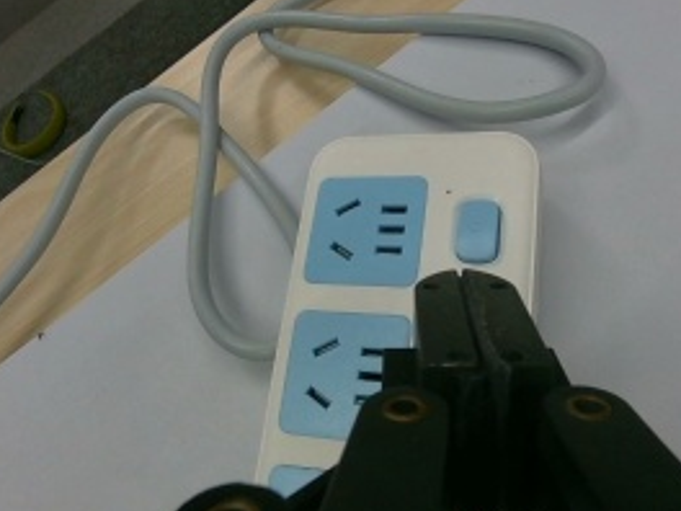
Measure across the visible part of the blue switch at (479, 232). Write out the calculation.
Real span ≈ 1.2 cm
Endpoints: (455, 232), (499, 232)
Apparent span = 499 - 455 = 44 px
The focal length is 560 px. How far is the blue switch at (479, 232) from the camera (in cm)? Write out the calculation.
Distance from the camera = focal length × real span / apparent span = 560 × 1.2 / 44 = 15.3 cm
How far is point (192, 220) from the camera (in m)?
0.20
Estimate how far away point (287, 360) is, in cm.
15.7
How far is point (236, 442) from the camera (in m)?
0.18
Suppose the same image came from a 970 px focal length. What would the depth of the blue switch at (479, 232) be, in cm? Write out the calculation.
Distance from the camera = focal length × real span / apparent span = 970 × 1.2 / 44 = 26.5 cm
